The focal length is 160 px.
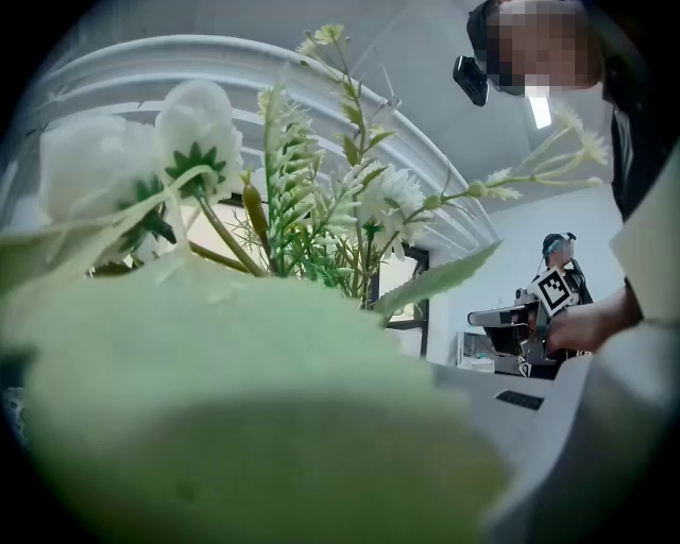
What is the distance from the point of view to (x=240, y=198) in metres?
0.82

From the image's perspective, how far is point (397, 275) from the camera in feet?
5.58

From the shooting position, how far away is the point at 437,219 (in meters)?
1.43

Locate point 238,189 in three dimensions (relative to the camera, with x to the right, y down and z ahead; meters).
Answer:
(-0.588, -0.469, 0.769)

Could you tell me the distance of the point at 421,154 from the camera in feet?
2.55

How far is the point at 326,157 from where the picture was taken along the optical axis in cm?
79.2

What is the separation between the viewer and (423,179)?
956 mm

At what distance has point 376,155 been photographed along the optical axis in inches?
31.17

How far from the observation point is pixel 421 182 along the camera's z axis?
0.98 meters

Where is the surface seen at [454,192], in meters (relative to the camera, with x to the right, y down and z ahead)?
(0.926, -0.646, 1.081)

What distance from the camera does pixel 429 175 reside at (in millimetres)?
927
